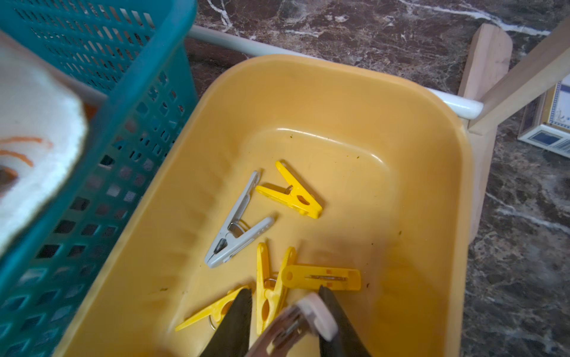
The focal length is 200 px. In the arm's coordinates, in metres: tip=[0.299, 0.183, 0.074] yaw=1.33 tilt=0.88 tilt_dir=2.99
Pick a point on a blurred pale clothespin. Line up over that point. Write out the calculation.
Blurred pale clothespin: pixel (314, 312)
Going straight down, the gripper lands at: (290, 291)
Offset right in the picture ≈ 0.014 m
Offset up in the picture ≈ -0.004 m
Picture right, in the arm's axes = (cos(yaw), sin(yaw)) = (cos(1.33), sin(1.33)) = (0.238, 0.971)
Picture up, in the arm's axes = (-sin(yaw), cos(yaw)) = (-0.971, 0.238)
Move = offset right × picture right + offset up × picture up = 0.014 × (0.238, 0.971) + (-0.004) × (-0.971, 0.238) = (0.007, 0.013) m
Target = tip + move = (0.299, 0.183) + (0.007, 0.013) = (0.306, 0.196) m
Length of the move = √(0.007² + 0.013²) = 0.015 m
Lined up already (within 0.02 m)? 0.015 < 0.02, so yes
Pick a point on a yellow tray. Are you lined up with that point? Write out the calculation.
Yellow tray: pixel (401, 124)
Going straight down, the gripper lands at: (290, 291)
Offset right in the picture ≈ 0.081 m
Offset up in the picture ≈ 0.099 m
Picture right, in the arm's axes = (cos(yaw), sin(yaw)) = (cos(1.33), sin(1.33)) = (0.238, 0.971)
Picture up, in the arm's axes = (-sin(yaw), cos(yaw)) = (-0.971, 0.238)
Move = offset right × picture right + offset up × picture up = 0.081 × (0.238, 0.971) + 0.099 × (-0.971, 0.238) = (-0.077, 0.102) m
Target = tip + move = (0.299, 0.183) + (-0.077, 0.102) = (0.222, 0.285) m
Length of the move = √((-0.077)² + 0.102²) = 0.128 m
Lined up (within 0.02 m)? 0.128 ≥ 0.02, so no
